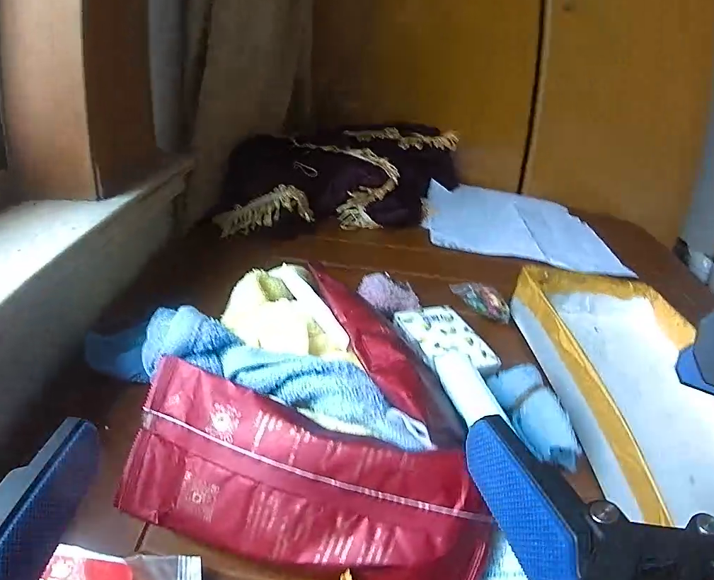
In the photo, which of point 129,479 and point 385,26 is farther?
point 385,26

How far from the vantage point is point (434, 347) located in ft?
1.019

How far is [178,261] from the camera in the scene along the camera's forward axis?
16.75 inches

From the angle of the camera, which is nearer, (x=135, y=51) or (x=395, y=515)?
(x=395, y=515)

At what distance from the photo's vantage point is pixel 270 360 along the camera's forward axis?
0.236m

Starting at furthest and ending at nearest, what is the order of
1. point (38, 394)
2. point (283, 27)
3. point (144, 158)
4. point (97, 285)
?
1. point (283, 27)
2. point (144, 158)
3. point (97, 285)
4. point (38, 394)

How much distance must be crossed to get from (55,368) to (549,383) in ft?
1.280

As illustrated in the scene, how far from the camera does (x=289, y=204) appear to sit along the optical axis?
0.472 meters

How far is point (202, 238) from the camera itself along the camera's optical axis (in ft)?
1.554

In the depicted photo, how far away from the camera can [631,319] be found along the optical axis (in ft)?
1.328

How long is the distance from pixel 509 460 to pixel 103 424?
9.78 inches

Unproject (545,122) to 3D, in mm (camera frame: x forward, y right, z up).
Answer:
(701, 354, 299)

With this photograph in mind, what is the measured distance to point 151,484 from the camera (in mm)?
175

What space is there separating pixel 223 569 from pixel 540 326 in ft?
0.968

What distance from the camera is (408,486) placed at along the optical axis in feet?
0.562

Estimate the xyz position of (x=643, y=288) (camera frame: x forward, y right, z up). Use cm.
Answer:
(41.5, 32.7, 0.2)

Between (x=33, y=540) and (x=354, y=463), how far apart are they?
13.6cm

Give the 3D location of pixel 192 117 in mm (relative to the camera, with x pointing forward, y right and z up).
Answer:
(408, -167, 183)

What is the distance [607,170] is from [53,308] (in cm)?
90.5

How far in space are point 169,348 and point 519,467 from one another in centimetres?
20.7

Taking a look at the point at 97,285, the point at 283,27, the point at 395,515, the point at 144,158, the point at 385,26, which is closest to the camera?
the point at 395,515

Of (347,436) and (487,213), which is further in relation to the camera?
(487,213)

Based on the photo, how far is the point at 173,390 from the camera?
0.193 metres
